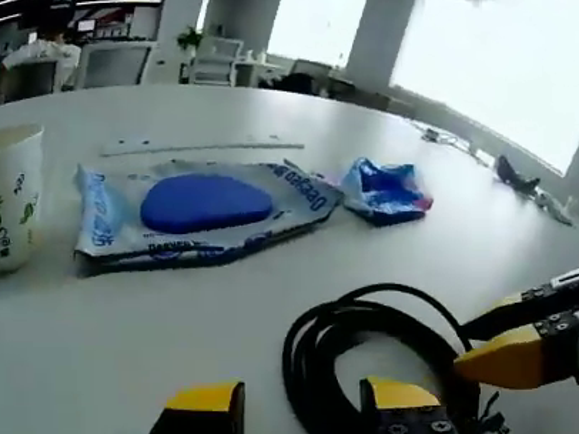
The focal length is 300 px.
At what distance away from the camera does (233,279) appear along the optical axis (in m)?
0.182

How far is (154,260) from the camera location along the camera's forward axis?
0.171 metres

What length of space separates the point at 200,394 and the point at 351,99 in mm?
2726

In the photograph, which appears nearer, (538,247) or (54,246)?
(54,246)

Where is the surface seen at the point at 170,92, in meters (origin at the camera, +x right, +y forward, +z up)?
(-0.301, 0.687, 0.326)

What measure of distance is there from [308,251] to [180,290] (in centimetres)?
10.0

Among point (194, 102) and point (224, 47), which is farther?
point (224, 47)

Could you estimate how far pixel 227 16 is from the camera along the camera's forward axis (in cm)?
470.4

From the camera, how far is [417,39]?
2253 mm

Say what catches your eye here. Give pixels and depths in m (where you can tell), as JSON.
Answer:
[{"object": "crumpled blue wrapper", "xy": [382, 189], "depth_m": 0.339}, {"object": "white tabletop", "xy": [22, 361]}]

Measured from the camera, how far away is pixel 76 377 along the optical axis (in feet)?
0.323

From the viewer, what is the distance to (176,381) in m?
0.115

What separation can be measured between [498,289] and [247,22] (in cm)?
530.0

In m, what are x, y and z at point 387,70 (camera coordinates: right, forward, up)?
(0.906, 2.535, 1.411)

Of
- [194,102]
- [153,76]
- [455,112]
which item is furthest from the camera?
[153,76]

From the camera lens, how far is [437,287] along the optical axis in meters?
0.223

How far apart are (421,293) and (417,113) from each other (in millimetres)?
2563

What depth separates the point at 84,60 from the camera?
1053 mm
